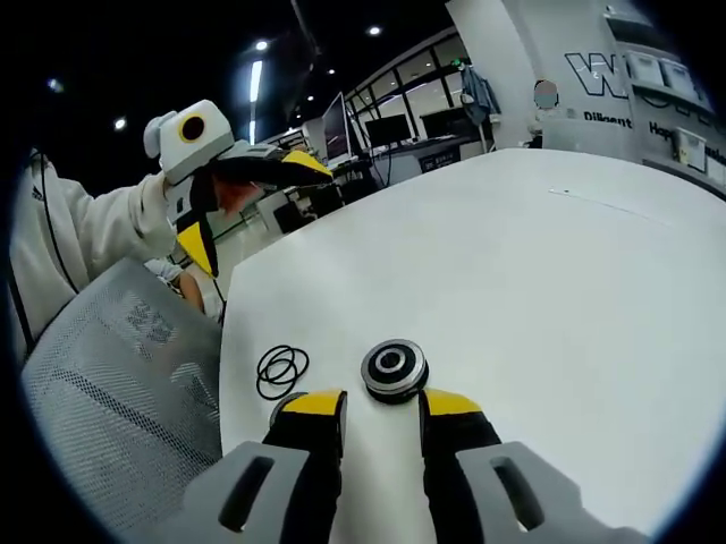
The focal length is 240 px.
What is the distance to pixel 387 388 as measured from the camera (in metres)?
0.132

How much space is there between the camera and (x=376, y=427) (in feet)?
0.415

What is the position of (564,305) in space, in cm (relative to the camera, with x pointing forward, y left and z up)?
(14.6, -15.1, -2.2)

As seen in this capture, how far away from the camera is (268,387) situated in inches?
7.07

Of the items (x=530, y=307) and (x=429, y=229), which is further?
(x=429, y=229)

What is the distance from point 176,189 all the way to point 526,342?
12.53 inches

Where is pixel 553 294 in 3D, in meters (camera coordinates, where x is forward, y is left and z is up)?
(0.161, -0.150, -0.014)

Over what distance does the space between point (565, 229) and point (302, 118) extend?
18.074ft

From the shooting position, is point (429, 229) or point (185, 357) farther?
point (429, 229)

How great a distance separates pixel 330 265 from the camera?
342 millimetres

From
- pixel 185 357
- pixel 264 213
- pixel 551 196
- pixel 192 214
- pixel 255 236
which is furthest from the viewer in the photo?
pixel 255 236

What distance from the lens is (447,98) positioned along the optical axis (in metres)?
2.724

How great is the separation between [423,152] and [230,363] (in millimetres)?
2205

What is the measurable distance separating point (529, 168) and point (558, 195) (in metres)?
0.254

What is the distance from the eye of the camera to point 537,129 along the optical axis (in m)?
1.396

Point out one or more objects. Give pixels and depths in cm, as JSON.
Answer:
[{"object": "wheel", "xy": [395, 371], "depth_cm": 13.6}]

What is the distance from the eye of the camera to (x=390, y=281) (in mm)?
257

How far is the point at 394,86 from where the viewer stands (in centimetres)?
336.9
